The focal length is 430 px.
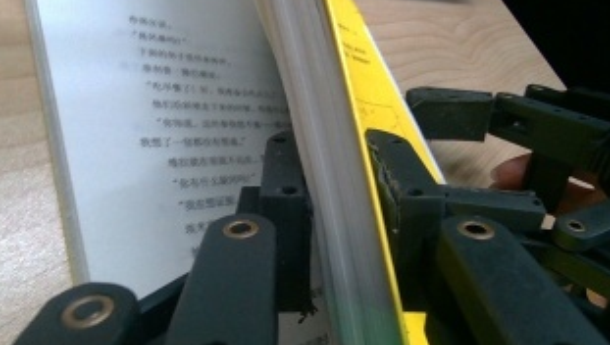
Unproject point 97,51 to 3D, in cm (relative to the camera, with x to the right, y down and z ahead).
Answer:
(-6.5, -3.8, 13.3)

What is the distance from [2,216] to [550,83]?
17.76 inches

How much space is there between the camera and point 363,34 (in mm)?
208

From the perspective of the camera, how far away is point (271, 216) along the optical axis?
84 mm

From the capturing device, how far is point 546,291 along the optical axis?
2.38 inches

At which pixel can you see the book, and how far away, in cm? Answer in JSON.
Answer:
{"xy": [324, 55], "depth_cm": 9.0}

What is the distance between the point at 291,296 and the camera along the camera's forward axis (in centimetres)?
8.6

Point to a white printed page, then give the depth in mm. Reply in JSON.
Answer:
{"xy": [148, 85], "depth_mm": 138}

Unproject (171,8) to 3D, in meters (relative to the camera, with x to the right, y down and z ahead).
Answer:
(-0.050, -0.062, 0.161)

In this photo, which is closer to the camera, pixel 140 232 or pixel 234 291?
pixel 234 291

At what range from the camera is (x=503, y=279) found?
0.06 m

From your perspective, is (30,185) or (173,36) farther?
(173,36)

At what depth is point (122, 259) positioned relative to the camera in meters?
0.11

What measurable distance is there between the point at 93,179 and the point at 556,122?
0.18 metres

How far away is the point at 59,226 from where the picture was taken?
104 millimetres

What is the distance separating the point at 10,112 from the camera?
0.360 ft

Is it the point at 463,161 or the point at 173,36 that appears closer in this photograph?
the point at 173,36

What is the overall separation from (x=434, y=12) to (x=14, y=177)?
30.0 centimetres

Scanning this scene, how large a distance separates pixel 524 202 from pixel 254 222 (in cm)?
9.1
